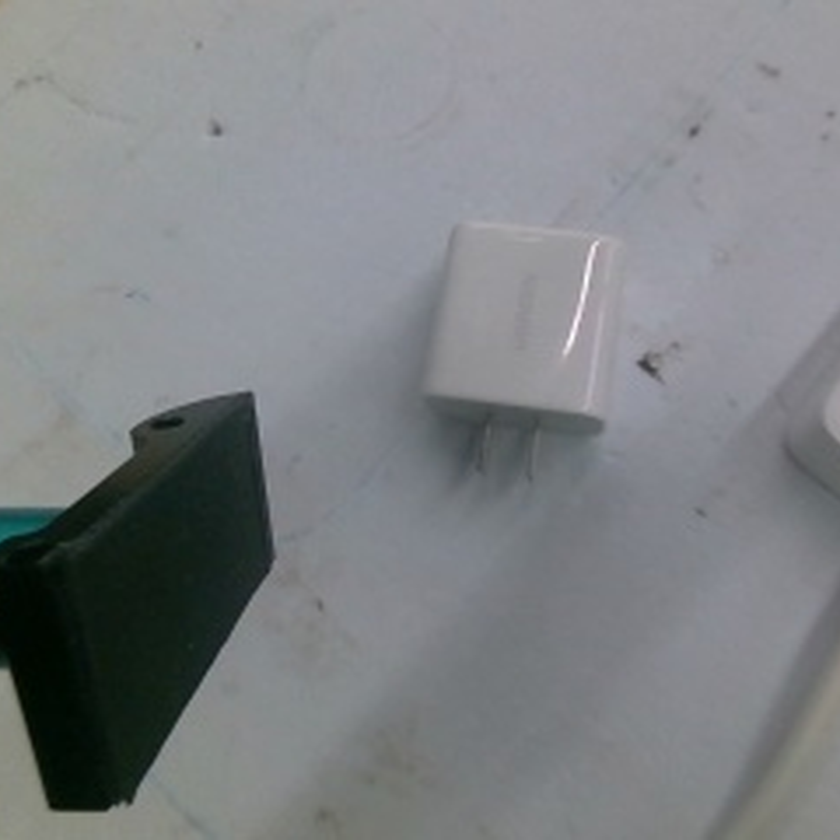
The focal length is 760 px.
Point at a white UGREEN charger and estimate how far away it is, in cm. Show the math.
Pixel: (530, 295)
Opposite edges: (512, 426), (537, 228)
Span in the image = √((537 - 512)² + (426 - 228)²) = 200 px
Physical span ≈ 5.1 cm
Depth = focal length · physical span / span in the image = 760 · 5.1 / 200 = 19.4 cm
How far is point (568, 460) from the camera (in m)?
0.207
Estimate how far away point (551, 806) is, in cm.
18.8
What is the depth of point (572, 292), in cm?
19.0
